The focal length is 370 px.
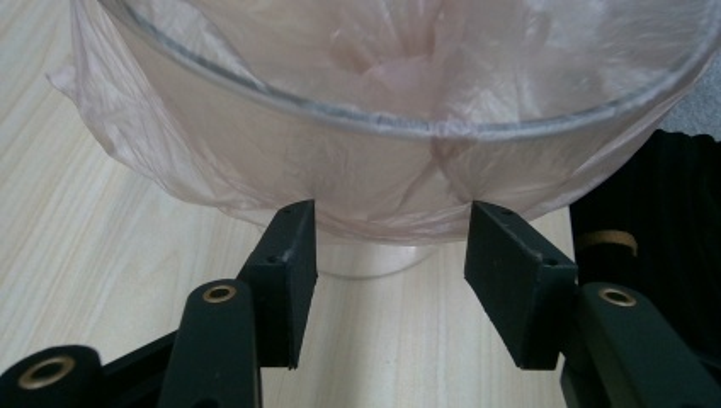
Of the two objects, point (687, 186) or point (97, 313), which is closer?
point (97, 313)

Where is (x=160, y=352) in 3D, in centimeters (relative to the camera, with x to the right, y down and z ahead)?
(-3.4, 2.5, 6.2)

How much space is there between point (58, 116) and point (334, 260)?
206 mm

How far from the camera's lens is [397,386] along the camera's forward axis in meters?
0.193

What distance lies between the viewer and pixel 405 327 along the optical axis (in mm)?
206

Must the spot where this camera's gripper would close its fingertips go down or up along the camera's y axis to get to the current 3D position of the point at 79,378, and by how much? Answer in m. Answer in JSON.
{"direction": "down", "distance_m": 0.017}

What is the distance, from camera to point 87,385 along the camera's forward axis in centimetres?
5.0

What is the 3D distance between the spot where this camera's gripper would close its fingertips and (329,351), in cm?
11.3

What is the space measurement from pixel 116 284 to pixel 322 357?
0.120 metres

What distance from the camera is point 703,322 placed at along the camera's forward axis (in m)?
0.266

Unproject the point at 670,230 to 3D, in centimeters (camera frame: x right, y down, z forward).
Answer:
(25.3, 2.1, 29.9)

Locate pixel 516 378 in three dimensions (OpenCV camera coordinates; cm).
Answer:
(8.5, 9.5, 20.0)

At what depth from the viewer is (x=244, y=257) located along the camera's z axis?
8.39 inches

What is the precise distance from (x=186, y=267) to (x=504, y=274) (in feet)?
0.600

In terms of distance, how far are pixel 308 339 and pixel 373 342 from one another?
0.035 meters

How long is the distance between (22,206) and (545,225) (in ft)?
1.042

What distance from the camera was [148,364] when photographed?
61mm

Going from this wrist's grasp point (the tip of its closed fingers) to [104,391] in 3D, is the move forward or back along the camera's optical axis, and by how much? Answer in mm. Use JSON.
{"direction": "back", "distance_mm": 58}

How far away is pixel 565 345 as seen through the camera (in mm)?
72

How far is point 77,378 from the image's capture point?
0.166ft

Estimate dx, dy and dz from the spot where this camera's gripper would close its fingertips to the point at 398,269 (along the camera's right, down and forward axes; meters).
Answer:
(0.013, 0.031, 0.105)

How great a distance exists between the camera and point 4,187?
21.8 centimetres

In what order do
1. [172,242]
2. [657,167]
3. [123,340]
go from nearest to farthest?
[123,340] → [172,242] → [657,167]

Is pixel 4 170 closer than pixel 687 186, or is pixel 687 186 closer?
pixel 4 170

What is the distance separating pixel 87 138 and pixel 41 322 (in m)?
0.114

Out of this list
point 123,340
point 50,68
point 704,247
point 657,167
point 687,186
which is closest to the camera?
point 123,340

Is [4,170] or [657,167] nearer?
[4,170]
